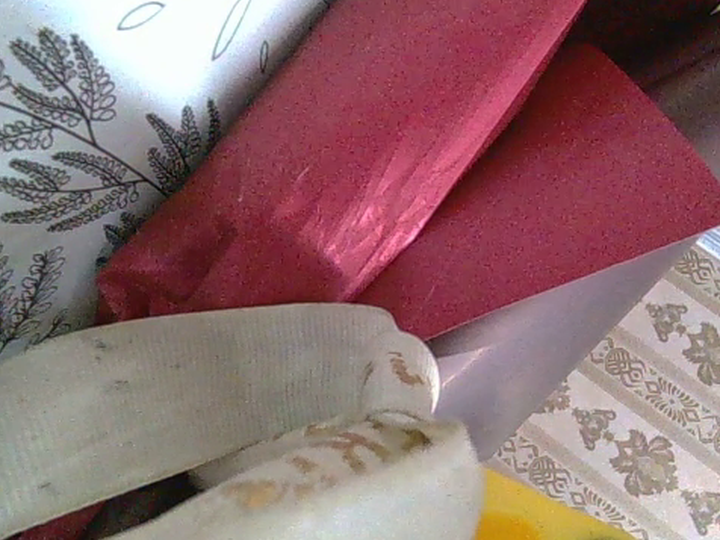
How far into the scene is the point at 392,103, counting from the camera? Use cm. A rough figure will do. 10 centimetres.
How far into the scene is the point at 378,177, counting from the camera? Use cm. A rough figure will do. 10 centimetres.
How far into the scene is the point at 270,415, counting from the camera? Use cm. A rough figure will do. 9 centimetres.
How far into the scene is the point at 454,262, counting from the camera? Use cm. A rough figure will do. 10 centimetres.
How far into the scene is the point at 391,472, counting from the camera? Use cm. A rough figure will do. 7 centimetres.
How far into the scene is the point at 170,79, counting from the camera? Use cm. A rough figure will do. 9 centimetres.
